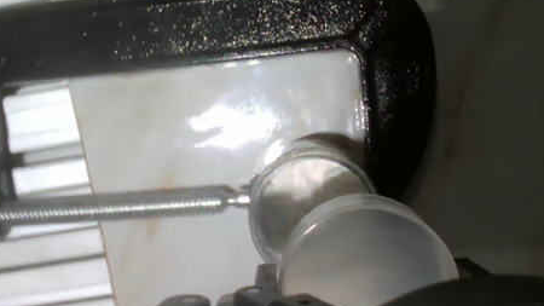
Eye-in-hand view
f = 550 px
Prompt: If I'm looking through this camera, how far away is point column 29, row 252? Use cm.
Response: I'd say 34.7 cm.

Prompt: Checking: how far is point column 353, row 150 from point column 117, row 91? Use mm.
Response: Just about 146 mm.

